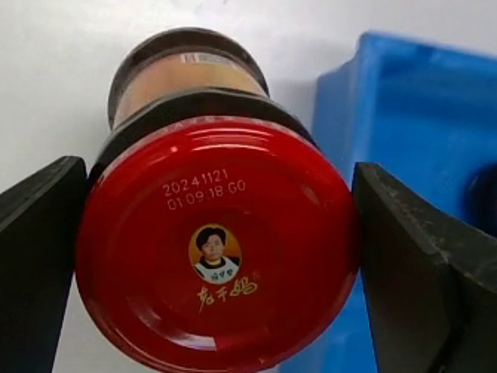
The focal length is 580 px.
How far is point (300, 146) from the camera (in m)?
0.13
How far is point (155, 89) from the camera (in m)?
0.18
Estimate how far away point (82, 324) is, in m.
0.39
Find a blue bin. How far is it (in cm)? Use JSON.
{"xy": [426, 110], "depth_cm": 43.8}
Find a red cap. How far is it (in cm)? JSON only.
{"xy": [218, 257], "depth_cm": 13.1}
